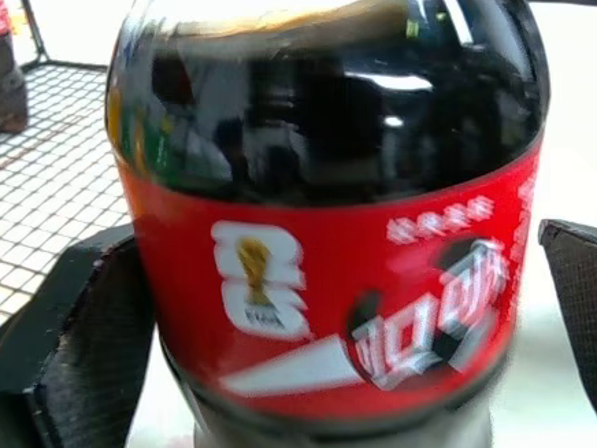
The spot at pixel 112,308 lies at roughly 0.073 metres from the camera.
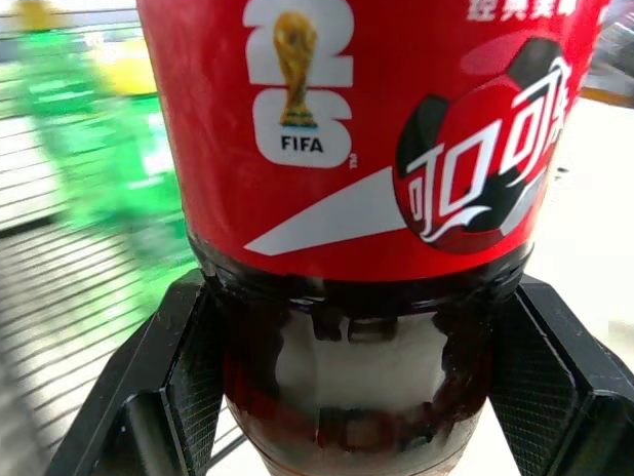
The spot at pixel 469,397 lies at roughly 0.073 metres from the camera.
